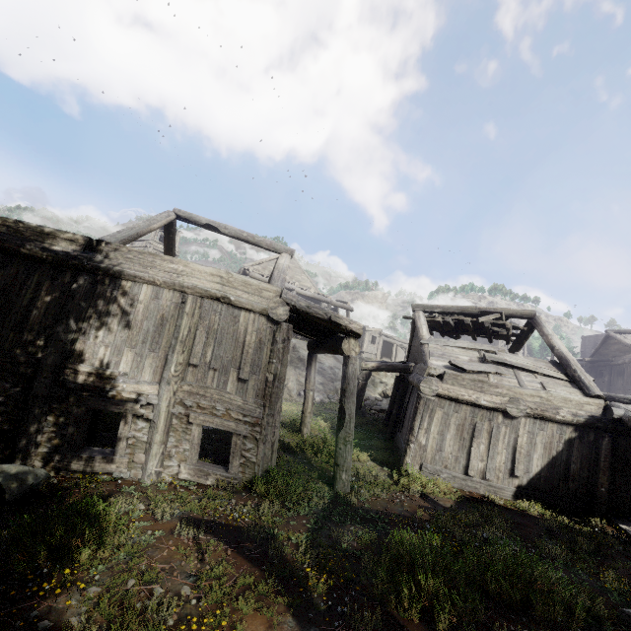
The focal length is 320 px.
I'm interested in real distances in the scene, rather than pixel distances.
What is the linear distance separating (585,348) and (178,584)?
62.7 meters

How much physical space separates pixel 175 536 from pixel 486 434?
8.63 metres

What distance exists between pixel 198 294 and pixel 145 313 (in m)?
1.27

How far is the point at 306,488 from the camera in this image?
7.76 meters

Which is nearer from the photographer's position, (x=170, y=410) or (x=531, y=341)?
(x=170, y=410)

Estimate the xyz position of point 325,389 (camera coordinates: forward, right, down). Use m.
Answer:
(26.47, 0.87, 6.24)

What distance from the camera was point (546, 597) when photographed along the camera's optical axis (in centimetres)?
470

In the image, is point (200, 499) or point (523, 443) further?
point (523, 443)

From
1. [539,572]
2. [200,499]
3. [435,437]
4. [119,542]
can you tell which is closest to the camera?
[119,542]

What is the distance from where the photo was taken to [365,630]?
383 cm

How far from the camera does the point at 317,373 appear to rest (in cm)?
2680

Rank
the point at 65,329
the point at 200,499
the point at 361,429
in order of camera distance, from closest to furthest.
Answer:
the point at 200,499, the point at 65,329, the point at 361,429

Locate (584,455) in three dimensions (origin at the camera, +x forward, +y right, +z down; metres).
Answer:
(8.95, 7.62, 3.99)

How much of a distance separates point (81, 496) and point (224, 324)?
14.0ft

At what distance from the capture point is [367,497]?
7676 millimetres

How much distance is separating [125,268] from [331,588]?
7.47 metres

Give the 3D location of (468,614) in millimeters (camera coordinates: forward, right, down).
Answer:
(4164, 2023, 3949)

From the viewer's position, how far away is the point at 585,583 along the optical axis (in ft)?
17.7

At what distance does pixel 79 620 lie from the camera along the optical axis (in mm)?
3383

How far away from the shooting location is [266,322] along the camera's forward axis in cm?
812

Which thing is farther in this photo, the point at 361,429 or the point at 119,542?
the point at 361,429

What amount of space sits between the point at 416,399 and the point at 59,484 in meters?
8.99

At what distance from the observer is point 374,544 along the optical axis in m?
5.72
